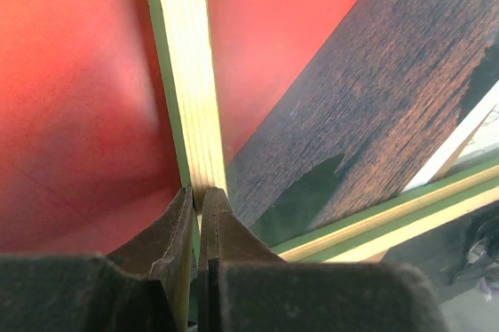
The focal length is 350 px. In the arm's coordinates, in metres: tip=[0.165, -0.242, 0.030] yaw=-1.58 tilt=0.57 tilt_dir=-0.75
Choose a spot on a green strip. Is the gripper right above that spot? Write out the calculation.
Green strip: pixel (426, 189)
Where the gripper would land: (189, 178)
Offset right in the image: about 0.177 m
Offset up in the image: about -0.052 m
Image right, in the arm's axes = (cos(yaw), sin(yaw)) = (cos(-1.58), sin(-1.58)) = (-0.009, -1.000)
Image up, in the arm's axes = (-sin(yaw), cos(yaw)) = (1.000, -0.009)
Move = offset right * image right + offset up * image up = 0.177 * (-0.009, -1.000) + (-0.052) * (1.000, -0.009) = (-0.054, -0.177) m
Goal = tip + move = (0.165, -0.242) + (-0.054, -0.177) = (0.111, -0.419) m
Distance to move = sqrt((-0.054)^2 + (-0.177)^2) = 0.185 m
Lined up (within 0.02 m)? 0.185 >= 0.02, so no
